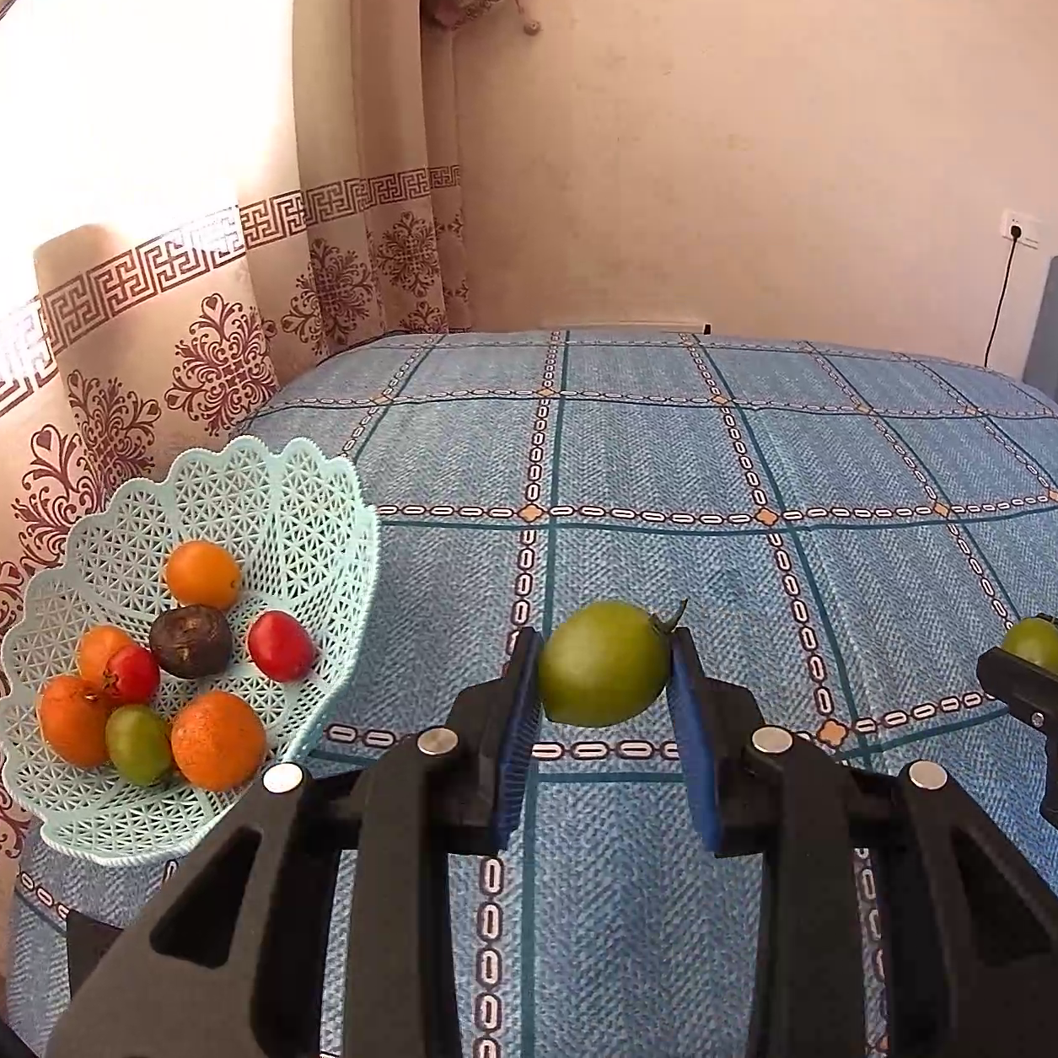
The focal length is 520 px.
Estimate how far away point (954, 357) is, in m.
1.24
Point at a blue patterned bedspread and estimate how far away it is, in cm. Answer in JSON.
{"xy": [776, 486], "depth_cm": 29.5}
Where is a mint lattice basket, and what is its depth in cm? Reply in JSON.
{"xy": [295, 502], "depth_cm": 22.5}
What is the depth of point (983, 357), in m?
1.22
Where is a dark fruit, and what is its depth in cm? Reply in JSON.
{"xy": [191, 641], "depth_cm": 16.2}
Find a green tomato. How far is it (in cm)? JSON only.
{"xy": [603, 675], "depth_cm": 10.6}
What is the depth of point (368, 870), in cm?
4.9
